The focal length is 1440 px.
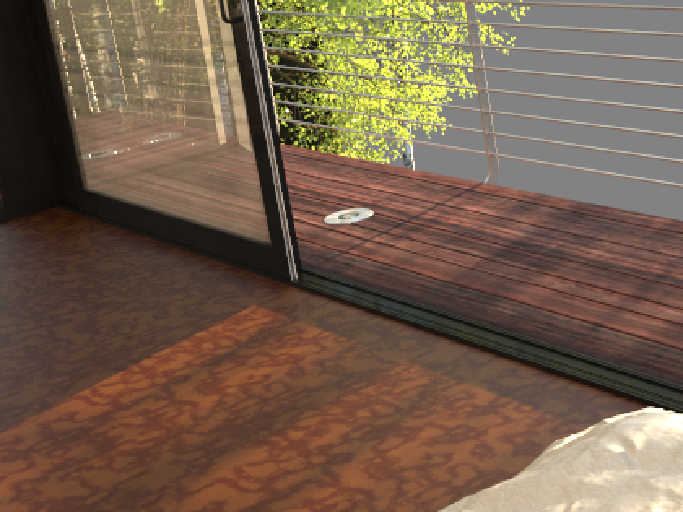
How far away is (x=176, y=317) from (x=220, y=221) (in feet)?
1.71

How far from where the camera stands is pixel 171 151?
507cm

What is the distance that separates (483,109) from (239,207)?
1064mm

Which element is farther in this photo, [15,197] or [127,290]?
[15,197]

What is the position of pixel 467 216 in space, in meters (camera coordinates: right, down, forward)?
(0.43, -0.13, 4.92)

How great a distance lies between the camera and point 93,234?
561cm

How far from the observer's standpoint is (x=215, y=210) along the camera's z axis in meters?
4.91

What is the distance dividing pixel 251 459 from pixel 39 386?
954 millimetres

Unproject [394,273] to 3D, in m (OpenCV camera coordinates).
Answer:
(0.16, 0.05, 4.47)

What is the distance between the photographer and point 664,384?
330cm

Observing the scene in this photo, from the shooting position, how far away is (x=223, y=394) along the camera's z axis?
381 cm

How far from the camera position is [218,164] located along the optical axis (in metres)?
4.79

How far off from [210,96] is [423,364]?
139 centimetres

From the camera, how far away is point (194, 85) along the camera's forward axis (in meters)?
4.77

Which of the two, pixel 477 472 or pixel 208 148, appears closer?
pixel 477 472

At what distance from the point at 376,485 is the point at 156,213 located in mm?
2378

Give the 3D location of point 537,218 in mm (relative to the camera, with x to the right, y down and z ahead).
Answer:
(644, -119, 4756)

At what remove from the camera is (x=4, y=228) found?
5953 mm

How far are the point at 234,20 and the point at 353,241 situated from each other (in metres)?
0.91

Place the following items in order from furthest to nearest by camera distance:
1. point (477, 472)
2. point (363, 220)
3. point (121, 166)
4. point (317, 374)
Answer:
point (121, 166) > point (363, 220) > point (317, 374) > point (477, 472)

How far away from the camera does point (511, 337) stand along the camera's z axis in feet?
12.4

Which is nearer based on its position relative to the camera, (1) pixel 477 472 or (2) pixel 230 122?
(1) pixel 477 472

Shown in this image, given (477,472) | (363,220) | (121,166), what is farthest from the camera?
(121,166)
